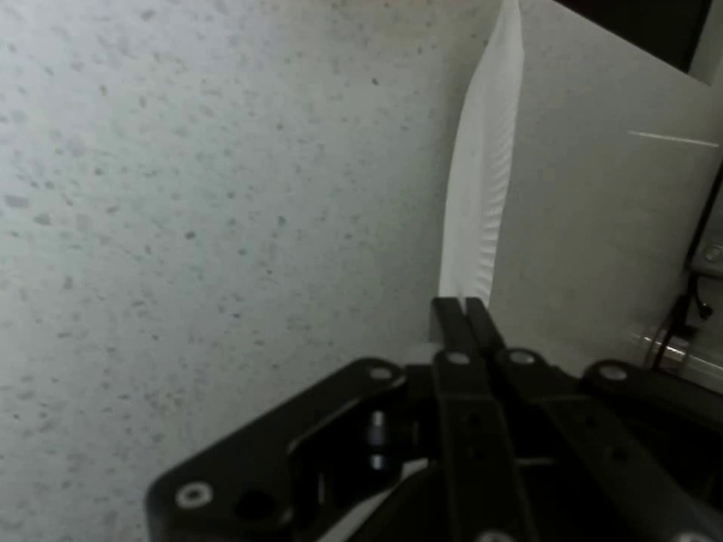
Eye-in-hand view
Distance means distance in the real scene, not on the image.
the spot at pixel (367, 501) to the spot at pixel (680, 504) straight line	0.06m.
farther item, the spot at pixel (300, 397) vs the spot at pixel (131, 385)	The spot at pixel (131, 385).
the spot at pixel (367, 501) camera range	0.12m.
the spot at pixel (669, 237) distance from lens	0.86m.
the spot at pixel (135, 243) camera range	0.16m.
